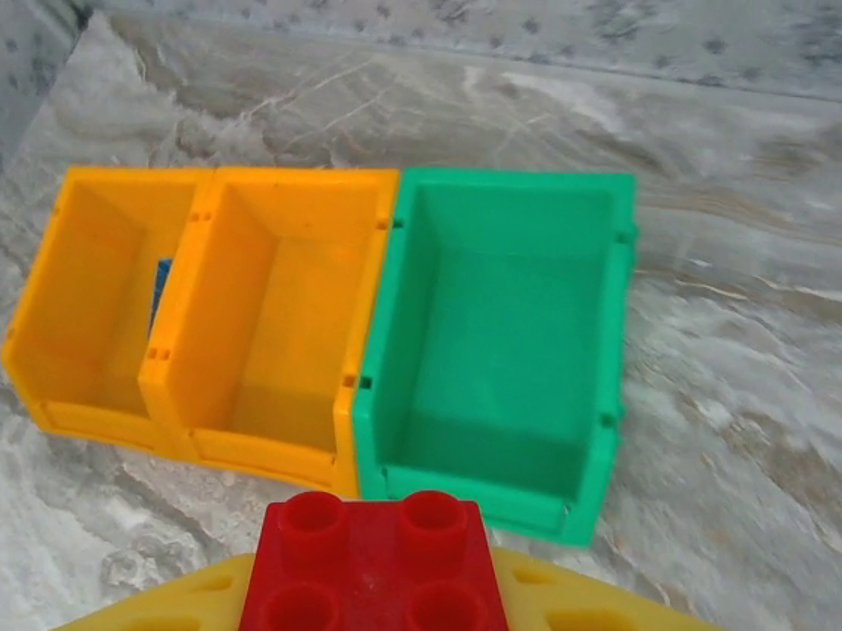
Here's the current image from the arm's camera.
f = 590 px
Quick one: depth of the red lego at column 371, row 619 in cm? No need to be exact. Write numbers in words.

seven centimetres

